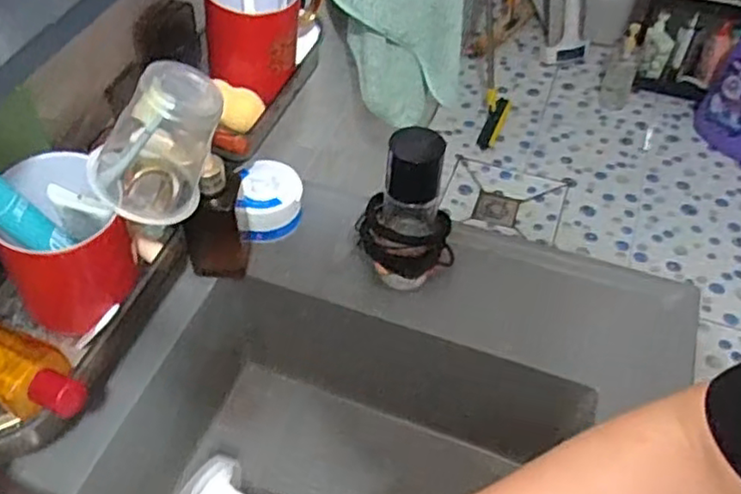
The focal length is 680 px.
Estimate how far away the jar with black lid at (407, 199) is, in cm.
52.7
